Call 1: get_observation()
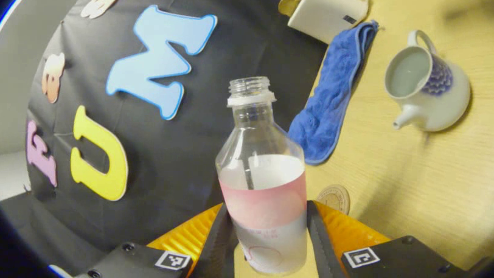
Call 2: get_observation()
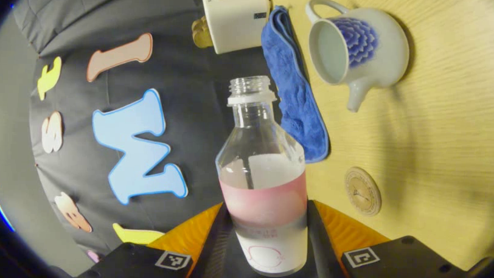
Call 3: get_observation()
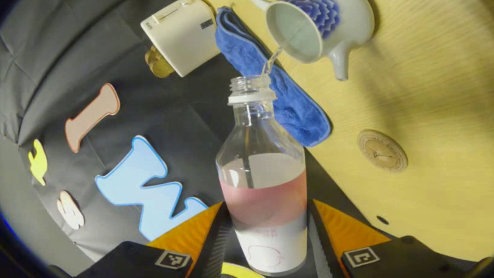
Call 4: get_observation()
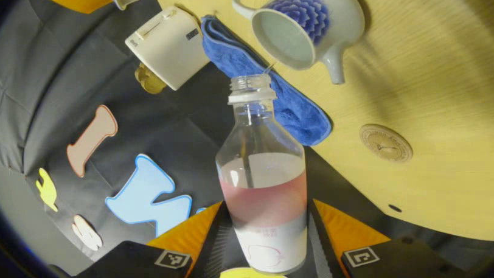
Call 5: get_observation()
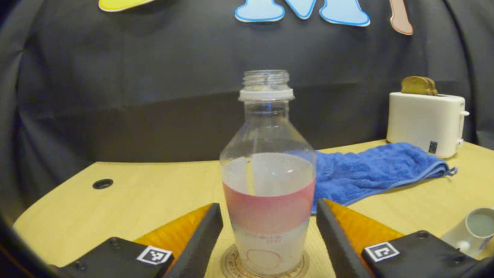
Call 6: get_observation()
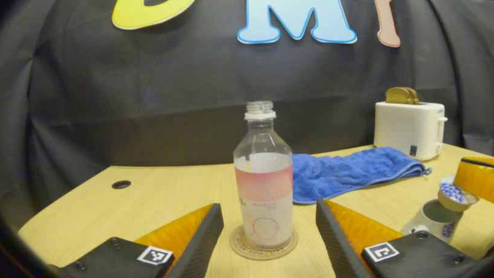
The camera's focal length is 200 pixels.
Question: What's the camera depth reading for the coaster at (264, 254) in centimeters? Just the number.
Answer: 21.2

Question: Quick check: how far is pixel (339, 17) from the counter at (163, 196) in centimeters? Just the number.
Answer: 77.7

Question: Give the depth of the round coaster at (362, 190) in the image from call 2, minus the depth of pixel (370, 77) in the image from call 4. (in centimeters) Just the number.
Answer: 8.5

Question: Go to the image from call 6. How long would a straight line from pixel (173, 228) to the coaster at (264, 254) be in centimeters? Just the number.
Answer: 16.4

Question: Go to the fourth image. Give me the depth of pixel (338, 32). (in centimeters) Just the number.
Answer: 11.2

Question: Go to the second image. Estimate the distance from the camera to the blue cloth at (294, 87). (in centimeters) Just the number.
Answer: 38.9

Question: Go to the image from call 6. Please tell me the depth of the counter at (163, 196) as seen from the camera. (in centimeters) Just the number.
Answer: 39.7

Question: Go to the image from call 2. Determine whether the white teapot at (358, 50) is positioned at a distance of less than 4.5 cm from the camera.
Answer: nope

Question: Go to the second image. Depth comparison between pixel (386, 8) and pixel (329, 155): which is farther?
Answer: pixel (329, 155)

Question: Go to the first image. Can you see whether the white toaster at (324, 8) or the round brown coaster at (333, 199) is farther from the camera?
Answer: white toaster

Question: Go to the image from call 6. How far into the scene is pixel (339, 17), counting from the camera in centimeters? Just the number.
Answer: 46.8

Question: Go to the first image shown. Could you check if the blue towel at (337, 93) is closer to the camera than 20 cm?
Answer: nope

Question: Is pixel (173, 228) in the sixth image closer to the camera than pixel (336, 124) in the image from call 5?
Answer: yep

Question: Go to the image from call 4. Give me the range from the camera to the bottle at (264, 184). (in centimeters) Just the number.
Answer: 10.1

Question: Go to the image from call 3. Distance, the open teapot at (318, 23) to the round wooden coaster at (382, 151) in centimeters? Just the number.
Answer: 25.8

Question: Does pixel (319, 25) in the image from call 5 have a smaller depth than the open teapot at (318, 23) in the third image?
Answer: nope

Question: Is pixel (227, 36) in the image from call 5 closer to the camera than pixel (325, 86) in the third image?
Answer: nope

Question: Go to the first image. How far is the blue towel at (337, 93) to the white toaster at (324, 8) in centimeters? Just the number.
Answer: 26.9

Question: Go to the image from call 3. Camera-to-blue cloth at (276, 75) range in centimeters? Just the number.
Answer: 36.6

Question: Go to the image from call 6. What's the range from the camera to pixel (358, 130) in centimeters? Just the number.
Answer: 58.2

